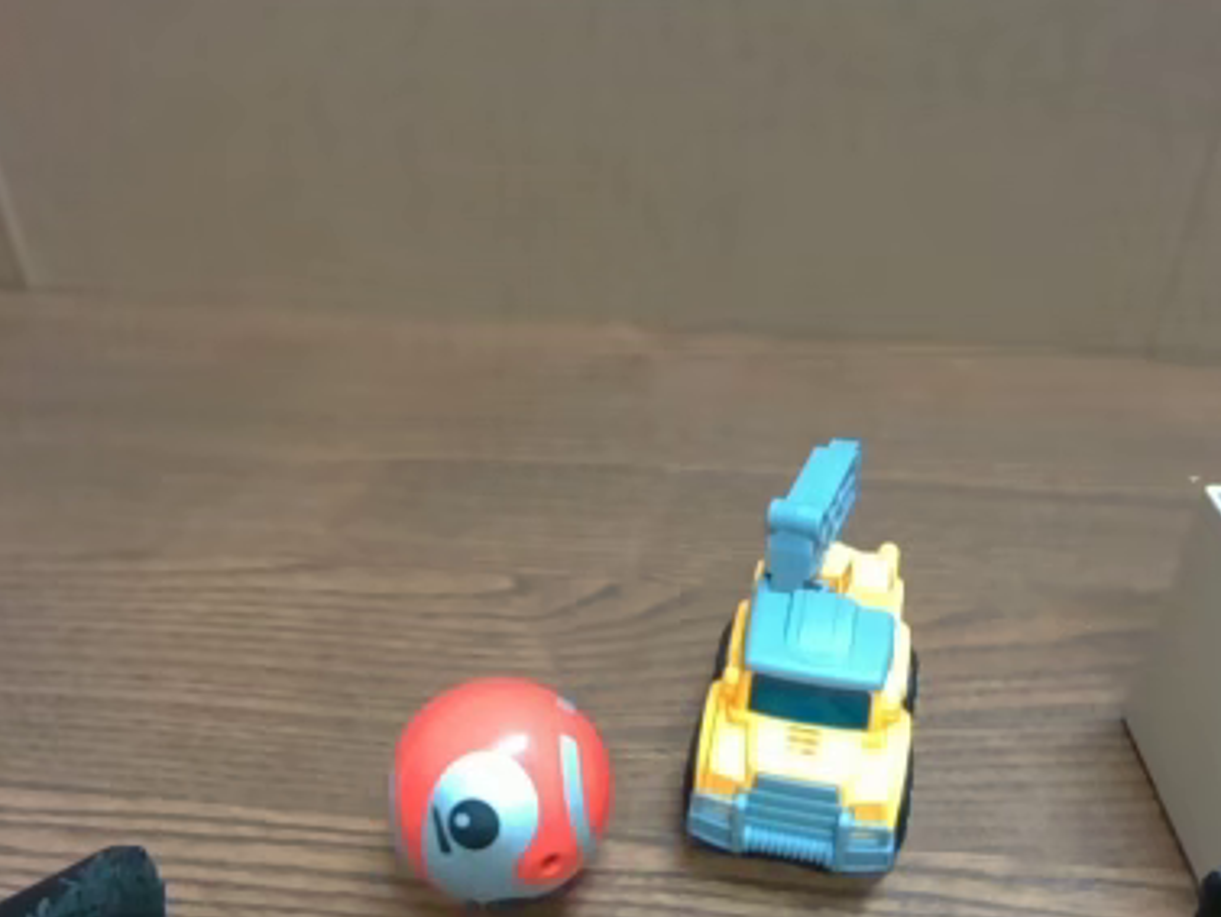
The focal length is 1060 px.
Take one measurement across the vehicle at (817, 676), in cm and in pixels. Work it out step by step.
Actual size ≈ 13.2 cm
Endpoints: (787, 860), (857, 441)
Size in pixels = sqrt((857 - 787)^2 + (860 - 441)^2) = 425 px
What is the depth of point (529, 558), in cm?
42.0
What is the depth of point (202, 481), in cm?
46.2
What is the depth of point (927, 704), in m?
0.36
